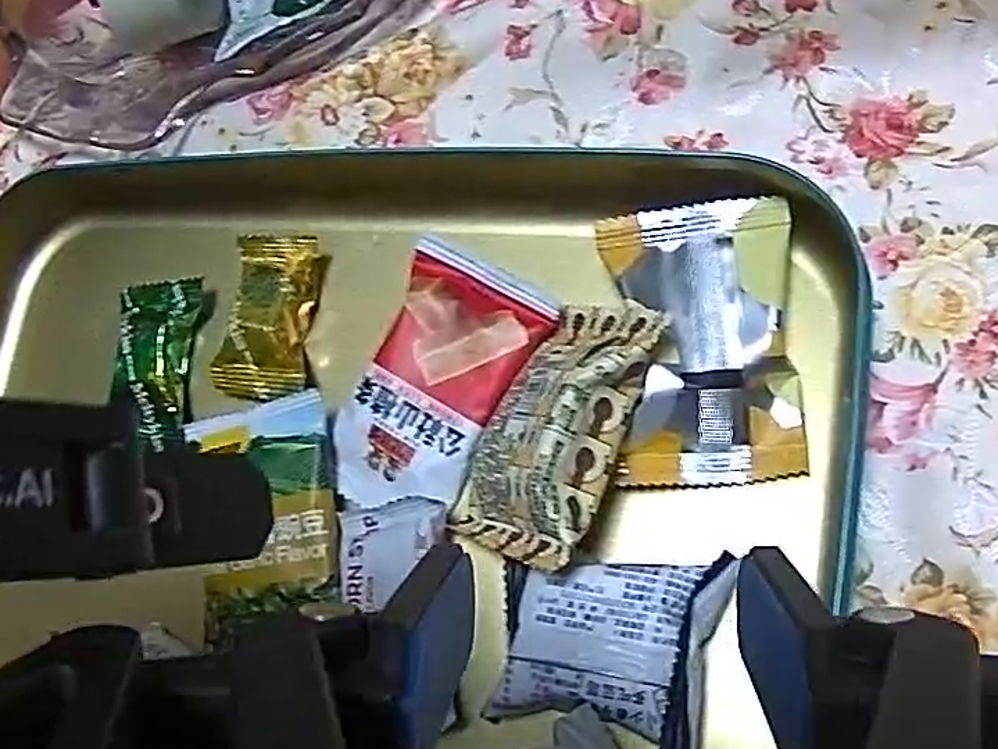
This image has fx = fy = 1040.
**Question:** How long is it, the packet located at (465, 328)? Roughly is fine. Tell me briefly.
**Answer:** Around 7 centimeters long.

**Question:** Guess how far the gold metal tray located at (34, 316) is from the lens. Roughly is fine. Answer in a sentence.
**Answer:** It's roughly 33 centimeters from the lens.

